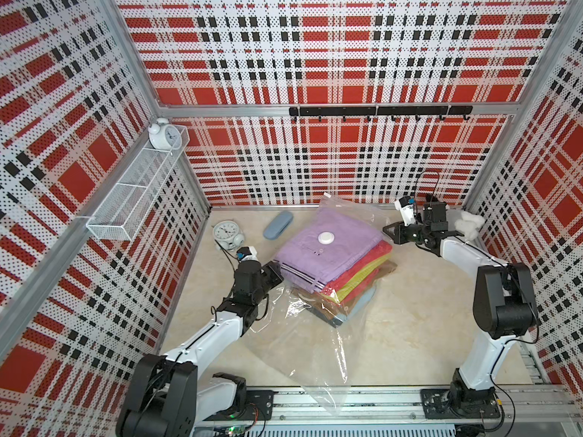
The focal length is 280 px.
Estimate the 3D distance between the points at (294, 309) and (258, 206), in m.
0.634
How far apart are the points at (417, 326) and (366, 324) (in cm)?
16.6
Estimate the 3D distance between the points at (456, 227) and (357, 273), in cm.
43.9
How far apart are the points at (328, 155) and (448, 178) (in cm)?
53.1
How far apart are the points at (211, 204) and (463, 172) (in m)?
1.119
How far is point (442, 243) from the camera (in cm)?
70.2
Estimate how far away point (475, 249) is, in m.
0.626
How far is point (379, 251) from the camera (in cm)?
88.7
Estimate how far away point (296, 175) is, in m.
1.171
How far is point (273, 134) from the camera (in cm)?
100.9
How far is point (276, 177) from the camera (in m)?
1.179
